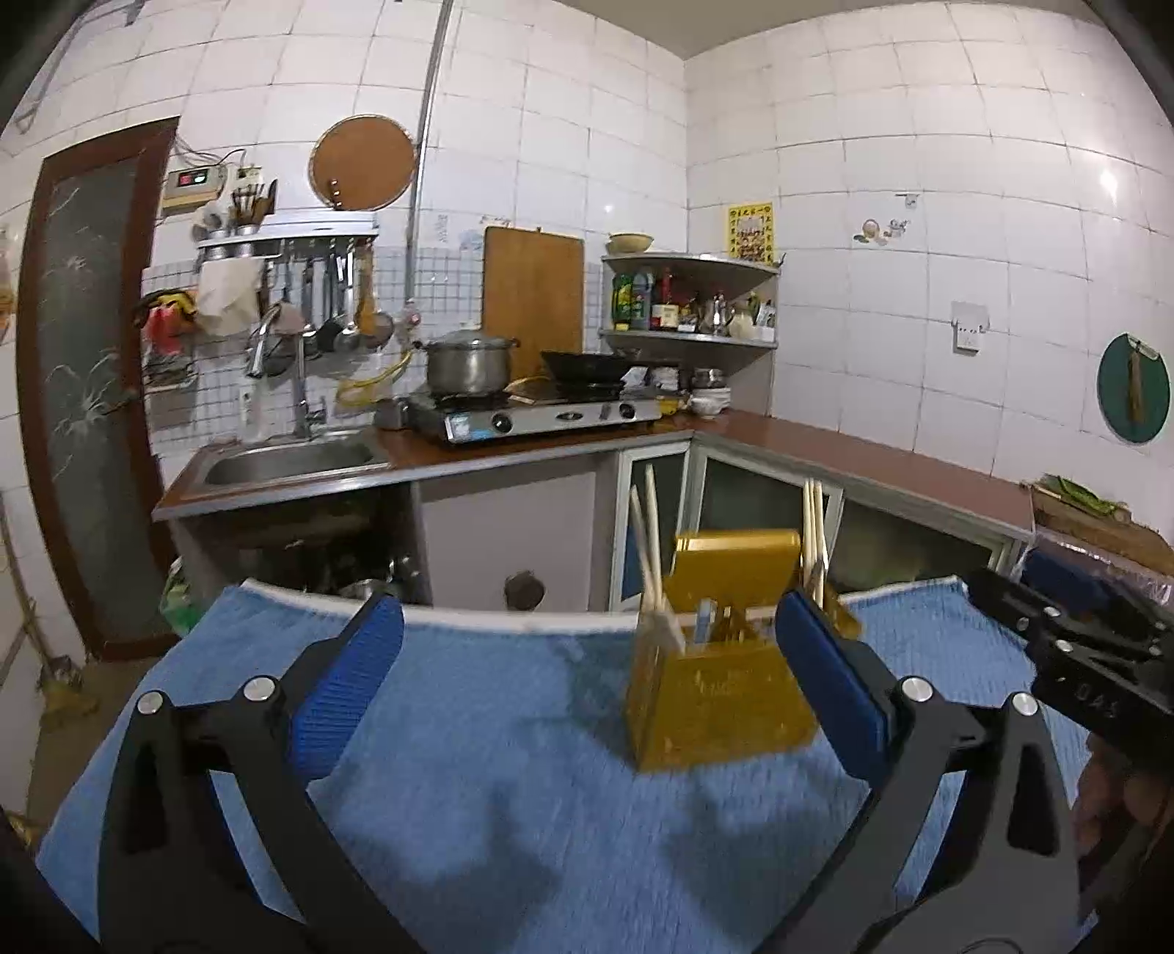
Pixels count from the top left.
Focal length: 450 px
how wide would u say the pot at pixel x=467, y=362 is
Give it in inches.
9.1 inches

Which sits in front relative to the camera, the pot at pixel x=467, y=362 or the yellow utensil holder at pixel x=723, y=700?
the yellow utensil holder

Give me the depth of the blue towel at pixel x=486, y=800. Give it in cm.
24.9 centimetres

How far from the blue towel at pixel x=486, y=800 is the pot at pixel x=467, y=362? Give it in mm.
1066 millimetres

